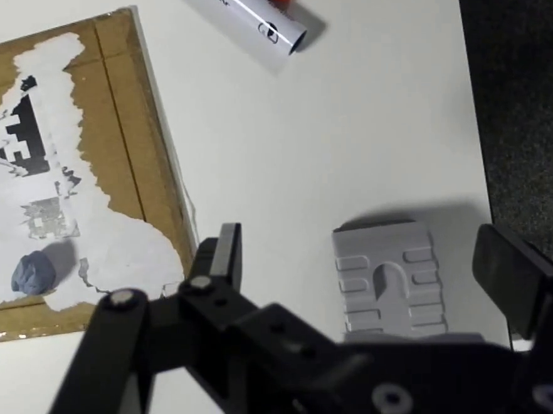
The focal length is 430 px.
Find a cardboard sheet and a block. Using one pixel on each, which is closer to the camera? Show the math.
Cardboard sheet: at (121, 132), depth: about 28.6 cm
Block: at (390, 289), depth: about 23.1 cm
Compare the depths: 23.1 < 28.6
Closer to the camera: block
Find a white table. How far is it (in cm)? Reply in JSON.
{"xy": [350, 120], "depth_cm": 26.6}
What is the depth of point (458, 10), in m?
0.25
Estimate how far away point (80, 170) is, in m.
0.29
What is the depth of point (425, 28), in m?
0.25
